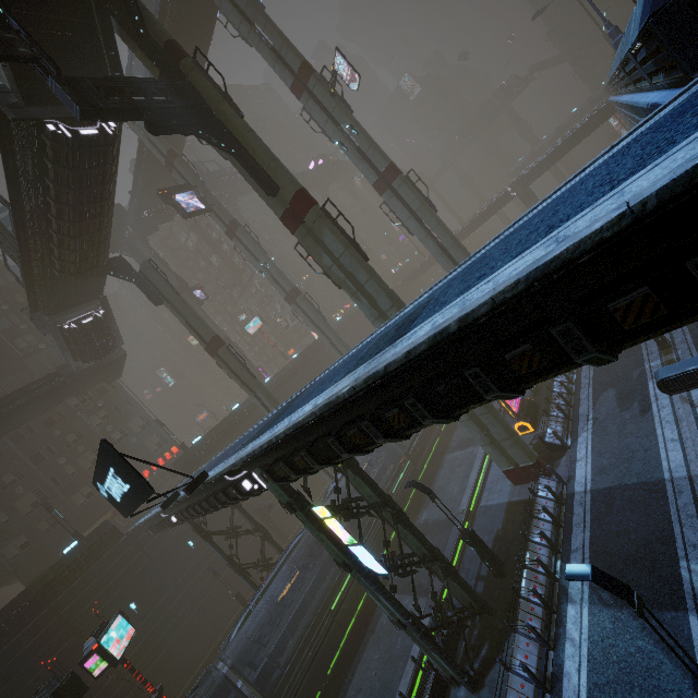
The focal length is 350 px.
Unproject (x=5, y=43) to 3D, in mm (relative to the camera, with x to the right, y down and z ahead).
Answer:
(-11425, -10190, 11625)

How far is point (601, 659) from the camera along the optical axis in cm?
1073

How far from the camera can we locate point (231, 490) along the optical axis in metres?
13.1

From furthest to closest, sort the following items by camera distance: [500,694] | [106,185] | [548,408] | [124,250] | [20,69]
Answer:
1. [124,250]
2. [548,408]
3. [106,185]
4. [20,69]
5. [500,694]

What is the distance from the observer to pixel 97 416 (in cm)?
4066

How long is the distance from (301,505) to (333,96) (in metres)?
25.7

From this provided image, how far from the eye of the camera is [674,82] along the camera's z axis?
7.25 meters

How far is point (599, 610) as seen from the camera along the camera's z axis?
1179 cm

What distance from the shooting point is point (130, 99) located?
14.0 m

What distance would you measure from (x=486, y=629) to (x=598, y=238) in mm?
16869

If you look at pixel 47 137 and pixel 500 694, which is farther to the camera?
pixel 47 137

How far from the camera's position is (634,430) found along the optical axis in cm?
1661

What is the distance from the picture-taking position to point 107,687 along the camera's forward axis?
1001 inches

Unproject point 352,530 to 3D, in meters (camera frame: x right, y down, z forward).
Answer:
(0.27, 12.72, 24.45)

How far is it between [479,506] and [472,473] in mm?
2409

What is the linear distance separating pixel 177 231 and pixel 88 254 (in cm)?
5355

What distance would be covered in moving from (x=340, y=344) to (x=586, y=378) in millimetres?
21131

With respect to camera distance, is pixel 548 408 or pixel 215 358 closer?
pixel 548 408

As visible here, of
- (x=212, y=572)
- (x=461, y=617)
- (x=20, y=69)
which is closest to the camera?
(x=461, y=617)

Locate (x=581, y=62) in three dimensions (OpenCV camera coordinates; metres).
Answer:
(48.25, -59.32, 72.31)

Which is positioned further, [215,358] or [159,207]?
[159,207]

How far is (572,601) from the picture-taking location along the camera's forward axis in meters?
12.6

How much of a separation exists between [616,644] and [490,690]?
4.60 metres
